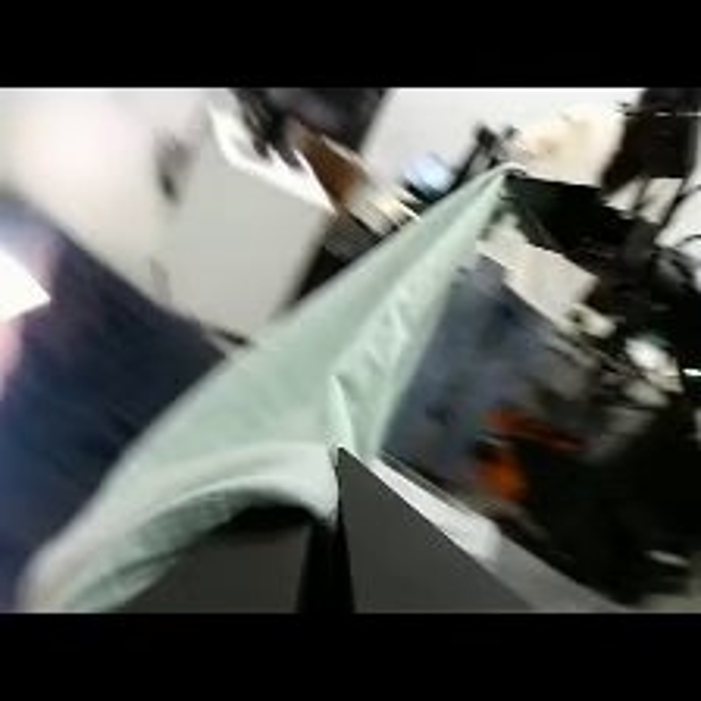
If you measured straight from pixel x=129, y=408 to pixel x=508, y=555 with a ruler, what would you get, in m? 0.67 meters
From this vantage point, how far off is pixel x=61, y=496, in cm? 92 centimeters
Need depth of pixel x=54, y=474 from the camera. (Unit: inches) 37 inches
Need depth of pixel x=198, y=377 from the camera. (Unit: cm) 126 centimeters
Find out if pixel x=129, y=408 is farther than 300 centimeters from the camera No
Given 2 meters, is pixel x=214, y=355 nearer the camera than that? Yes
